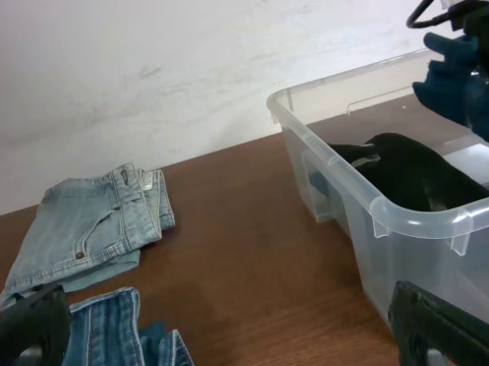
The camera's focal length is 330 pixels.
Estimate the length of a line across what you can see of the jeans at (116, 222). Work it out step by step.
Actual size ≈ 19.6 cm
Edges: (21, 248), (170, 208)
Size in the image = √((170 - 21)² + (248 - 208)²) = 154 px
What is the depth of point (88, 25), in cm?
51.5
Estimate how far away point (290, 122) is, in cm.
30.0
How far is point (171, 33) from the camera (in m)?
0.54
